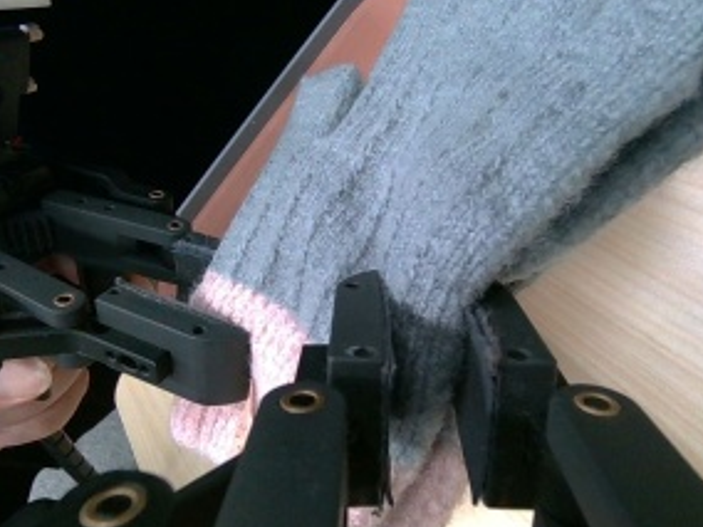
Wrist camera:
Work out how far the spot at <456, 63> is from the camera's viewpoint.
about 4.3 in
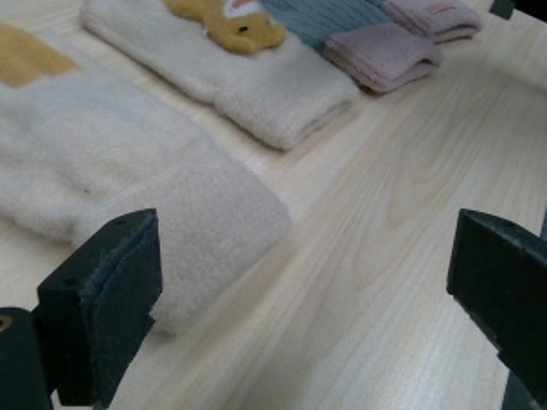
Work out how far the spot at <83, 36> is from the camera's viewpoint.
about 9.3 in
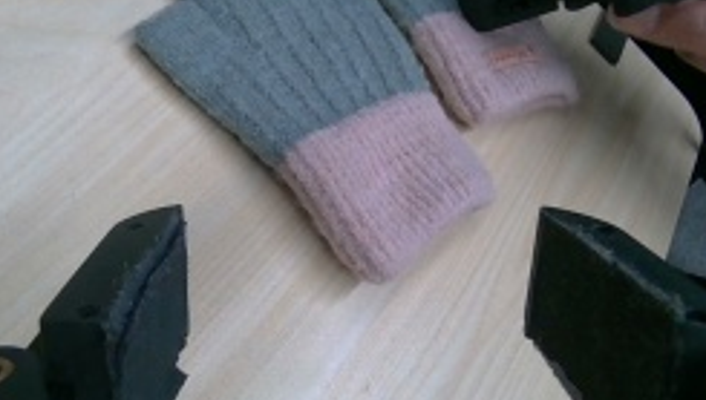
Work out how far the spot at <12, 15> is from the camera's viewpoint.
about 7.3 in
